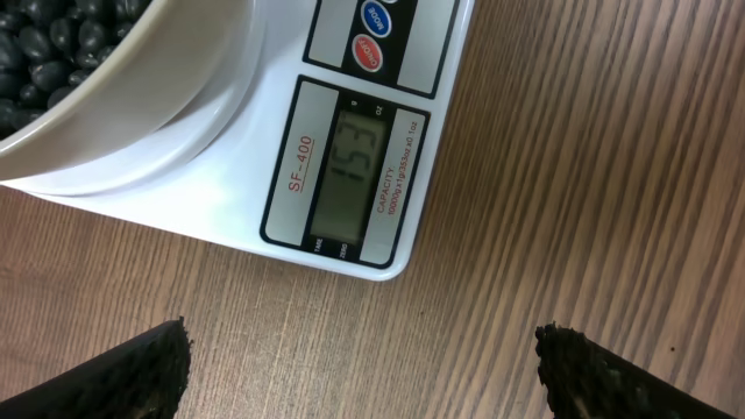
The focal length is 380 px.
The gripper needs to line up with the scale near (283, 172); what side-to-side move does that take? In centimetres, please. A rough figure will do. Left by 4 centimetres.
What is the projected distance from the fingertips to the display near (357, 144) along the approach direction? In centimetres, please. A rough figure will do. 8 centimetres.
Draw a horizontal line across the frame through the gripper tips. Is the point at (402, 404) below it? Yes.
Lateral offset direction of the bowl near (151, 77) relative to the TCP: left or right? Left.
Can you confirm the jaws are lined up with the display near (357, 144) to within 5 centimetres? Yes.
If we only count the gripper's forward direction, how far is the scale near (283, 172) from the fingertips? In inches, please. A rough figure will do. 3 inches.
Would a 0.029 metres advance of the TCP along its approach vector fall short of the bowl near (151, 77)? No.
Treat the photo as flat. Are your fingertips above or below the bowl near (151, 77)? Below.
